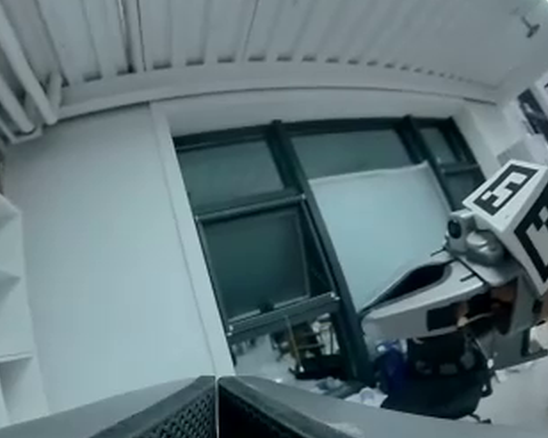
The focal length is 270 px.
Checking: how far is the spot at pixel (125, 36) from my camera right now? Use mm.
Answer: I'd estimate 1337 millimeters.
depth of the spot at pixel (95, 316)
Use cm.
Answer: It's 107.0 centimeters away.
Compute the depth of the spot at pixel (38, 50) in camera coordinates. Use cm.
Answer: The camera is 107.5 centimeters from the spot at pixel (38, 50).
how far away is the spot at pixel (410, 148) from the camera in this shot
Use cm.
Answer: Roughly 292.5 centimeters.
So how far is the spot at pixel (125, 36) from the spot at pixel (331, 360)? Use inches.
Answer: That's roughly 102.1 inches.
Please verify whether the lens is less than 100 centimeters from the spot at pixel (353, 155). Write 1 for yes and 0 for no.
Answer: 0
